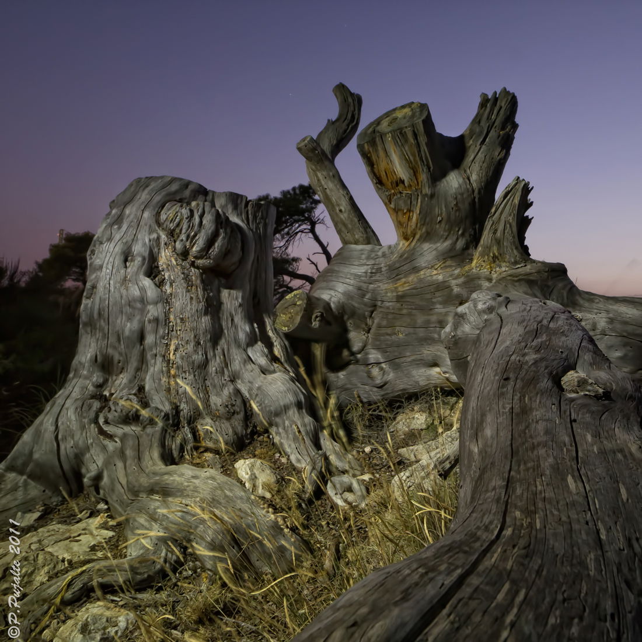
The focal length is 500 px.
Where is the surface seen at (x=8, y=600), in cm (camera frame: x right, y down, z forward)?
(-164, 147, 264)

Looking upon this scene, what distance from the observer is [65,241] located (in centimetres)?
660

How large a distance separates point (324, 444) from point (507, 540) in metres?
2.59

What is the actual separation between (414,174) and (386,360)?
1878 mm

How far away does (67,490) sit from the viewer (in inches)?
146

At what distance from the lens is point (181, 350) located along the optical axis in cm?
403

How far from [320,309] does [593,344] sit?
258 centimetres

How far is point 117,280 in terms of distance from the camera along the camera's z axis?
412cm

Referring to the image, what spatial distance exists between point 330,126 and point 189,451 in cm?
438

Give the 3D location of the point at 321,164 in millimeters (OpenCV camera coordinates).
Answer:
(3, -1828, 5902)

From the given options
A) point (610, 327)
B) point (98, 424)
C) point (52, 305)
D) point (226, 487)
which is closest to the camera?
point (226, 487)

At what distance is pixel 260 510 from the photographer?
3080 mm

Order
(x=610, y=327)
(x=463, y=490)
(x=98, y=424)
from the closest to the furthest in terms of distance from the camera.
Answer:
(x=463, y=490) < (x=98, y=424) < (x=610, y=327)

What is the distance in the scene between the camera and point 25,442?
3.85 meters

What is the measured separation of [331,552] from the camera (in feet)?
8.30

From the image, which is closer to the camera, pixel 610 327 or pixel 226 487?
pixel 226 487

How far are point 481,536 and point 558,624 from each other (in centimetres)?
31

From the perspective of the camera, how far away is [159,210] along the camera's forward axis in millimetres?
4273

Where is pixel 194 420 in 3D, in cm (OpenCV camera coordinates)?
(-97, 77, 388)

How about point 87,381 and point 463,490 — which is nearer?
point 463,490

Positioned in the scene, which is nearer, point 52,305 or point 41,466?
point 41,466

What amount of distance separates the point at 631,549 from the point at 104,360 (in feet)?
12.4

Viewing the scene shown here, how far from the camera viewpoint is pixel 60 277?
6.46 metres
